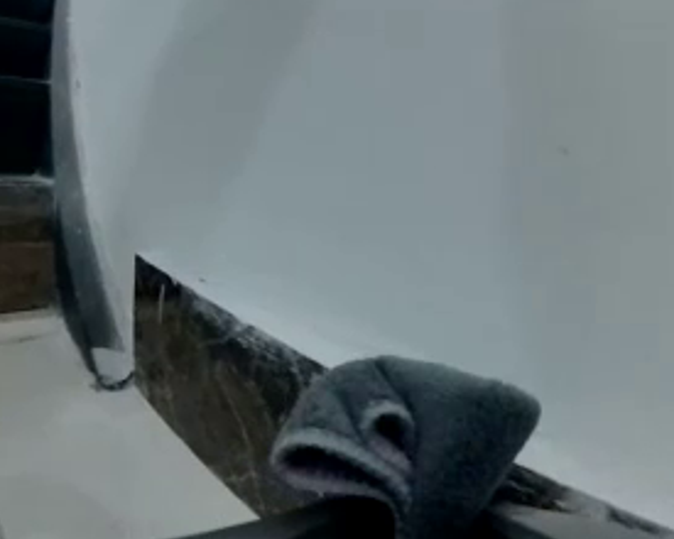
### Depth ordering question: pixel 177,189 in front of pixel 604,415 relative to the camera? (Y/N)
N

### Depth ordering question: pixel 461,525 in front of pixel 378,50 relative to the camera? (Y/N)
Y

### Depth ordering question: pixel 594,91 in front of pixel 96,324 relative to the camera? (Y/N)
Y

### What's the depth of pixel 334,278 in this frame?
17 centimetres

